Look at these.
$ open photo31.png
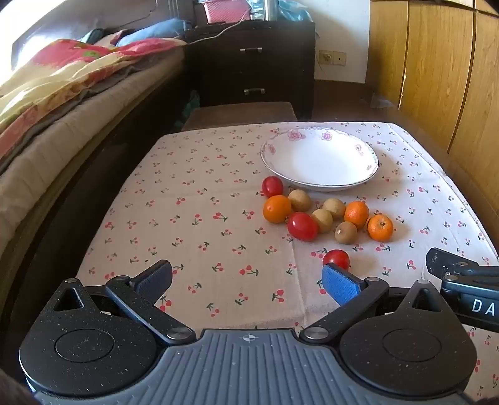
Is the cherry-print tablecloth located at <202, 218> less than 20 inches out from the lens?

yes

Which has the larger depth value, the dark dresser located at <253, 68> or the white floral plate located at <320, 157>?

the dark dresser

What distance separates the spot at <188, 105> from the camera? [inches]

34.5 inches

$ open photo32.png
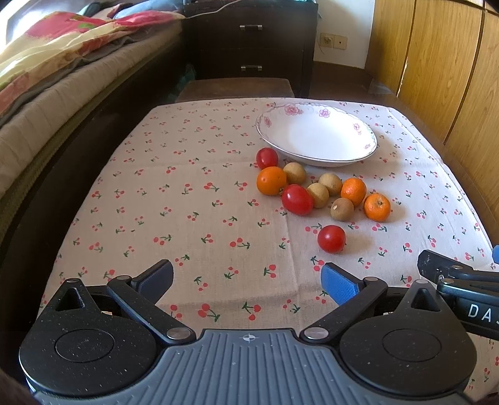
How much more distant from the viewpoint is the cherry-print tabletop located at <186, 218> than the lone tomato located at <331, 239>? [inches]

1.6 inches

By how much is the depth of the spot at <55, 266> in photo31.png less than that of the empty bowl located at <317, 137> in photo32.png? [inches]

5.1 inches

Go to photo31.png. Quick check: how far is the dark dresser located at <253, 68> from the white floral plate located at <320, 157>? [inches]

29.2 inches

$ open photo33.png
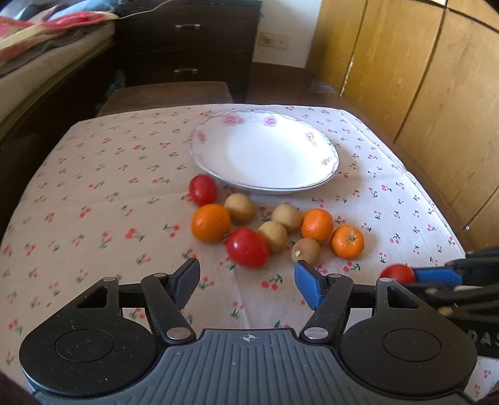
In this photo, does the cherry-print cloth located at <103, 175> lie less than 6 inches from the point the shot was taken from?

no

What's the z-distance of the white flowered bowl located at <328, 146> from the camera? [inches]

11.4 inches

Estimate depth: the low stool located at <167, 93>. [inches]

17.0 inches

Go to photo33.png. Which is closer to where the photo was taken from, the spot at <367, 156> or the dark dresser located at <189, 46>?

the spot at <367, 156>

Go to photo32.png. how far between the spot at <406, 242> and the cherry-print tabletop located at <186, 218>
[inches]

9.9 inches

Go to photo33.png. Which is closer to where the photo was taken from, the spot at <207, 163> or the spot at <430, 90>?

the spot at <207, 163>

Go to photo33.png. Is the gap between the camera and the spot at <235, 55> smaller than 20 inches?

no

